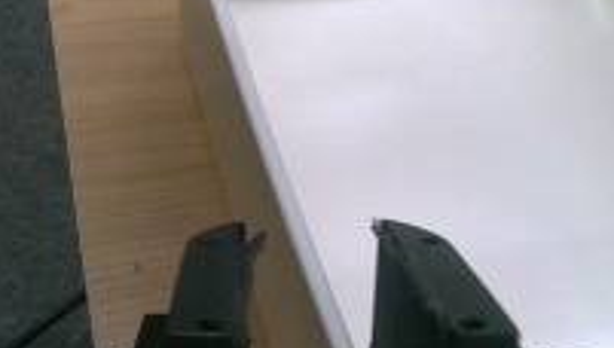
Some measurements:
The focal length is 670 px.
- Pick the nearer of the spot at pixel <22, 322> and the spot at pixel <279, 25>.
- The spot at pixel <279, 25>.
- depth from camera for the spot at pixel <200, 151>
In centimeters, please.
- 22 centimeters.
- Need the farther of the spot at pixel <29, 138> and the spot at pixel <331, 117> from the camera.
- The spot at pixel <29, 138>.
